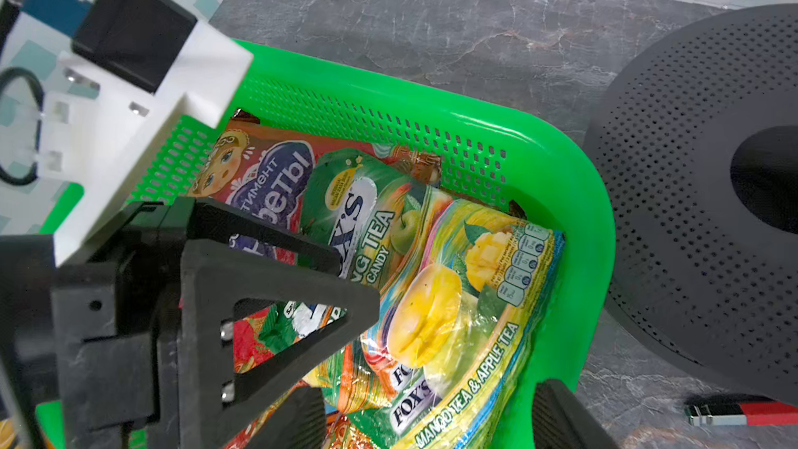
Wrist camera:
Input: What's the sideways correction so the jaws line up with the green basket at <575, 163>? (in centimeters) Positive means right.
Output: 7.4
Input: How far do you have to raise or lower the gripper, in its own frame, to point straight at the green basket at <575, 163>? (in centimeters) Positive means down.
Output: -2.8
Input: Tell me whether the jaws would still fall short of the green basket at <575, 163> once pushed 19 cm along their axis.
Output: Nope
